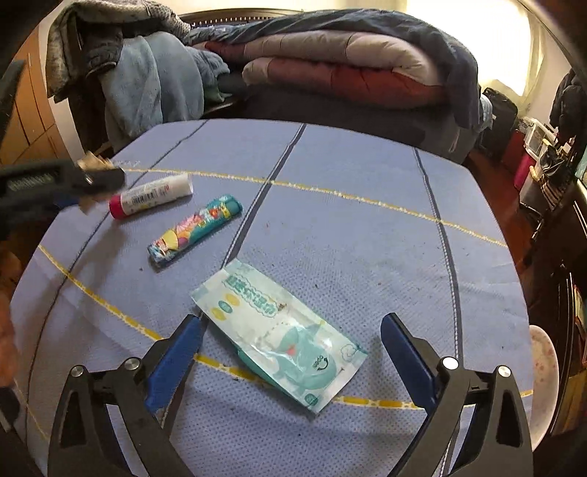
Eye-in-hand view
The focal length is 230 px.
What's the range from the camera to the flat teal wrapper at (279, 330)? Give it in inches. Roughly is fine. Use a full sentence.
From where the picture was taken, the flat teal wrapper at (279, 330) is about 4 inches away.

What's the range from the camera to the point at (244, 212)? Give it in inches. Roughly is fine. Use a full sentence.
From where the picture was taken, the point at (244, 212) is about 7 inches away.

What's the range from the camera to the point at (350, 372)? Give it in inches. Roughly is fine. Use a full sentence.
From where the picture was taken, the point at (350, 372) is about 4 inches away.

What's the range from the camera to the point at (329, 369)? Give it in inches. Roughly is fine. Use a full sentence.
From where the picture was taken, the point at (329, 369) is about 4 inches away.

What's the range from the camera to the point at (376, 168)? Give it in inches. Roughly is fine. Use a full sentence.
From where the picture was taken, the point at (376, 168) is about 9 inches away.

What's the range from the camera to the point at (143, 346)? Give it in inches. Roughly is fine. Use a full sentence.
From where the picture was taken, the point at (143, 346) is about 4 inches away.

